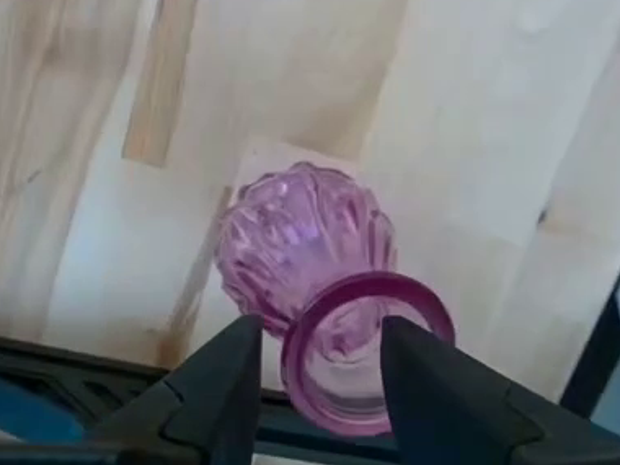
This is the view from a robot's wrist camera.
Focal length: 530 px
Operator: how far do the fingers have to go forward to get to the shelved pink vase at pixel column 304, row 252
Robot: 3.3 centimetres
